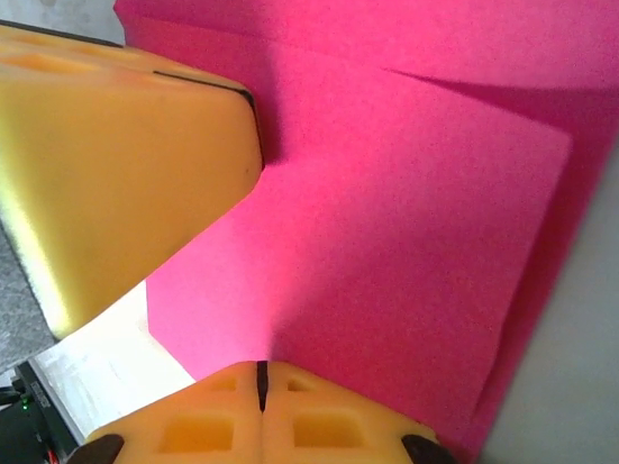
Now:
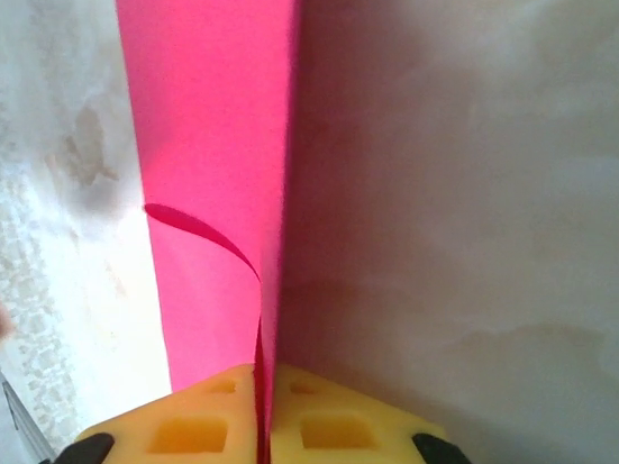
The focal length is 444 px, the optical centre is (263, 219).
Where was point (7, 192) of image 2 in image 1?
out of view
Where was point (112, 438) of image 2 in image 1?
on the gripper
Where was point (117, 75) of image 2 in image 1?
out of view
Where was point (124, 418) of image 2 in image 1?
on the gripper
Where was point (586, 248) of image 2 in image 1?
out of view
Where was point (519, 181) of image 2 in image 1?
out of view
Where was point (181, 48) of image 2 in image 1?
out of view
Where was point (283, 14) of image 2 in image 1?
out of view
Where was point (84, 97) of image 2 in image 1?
out of view
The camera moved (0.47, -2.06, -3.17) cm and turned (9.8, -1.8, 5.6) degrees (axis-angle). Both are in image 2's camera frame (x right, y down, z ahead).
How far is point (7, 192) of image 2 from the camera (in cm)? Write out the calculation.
In image 1: out of view, so can't triangulate
Estimated depth: about 29.0 cm
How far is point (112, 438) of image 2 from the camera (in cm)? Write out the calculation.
In image 1: it moves with the camera, so can't triangulate
Estimated depth: about 6.3 cm
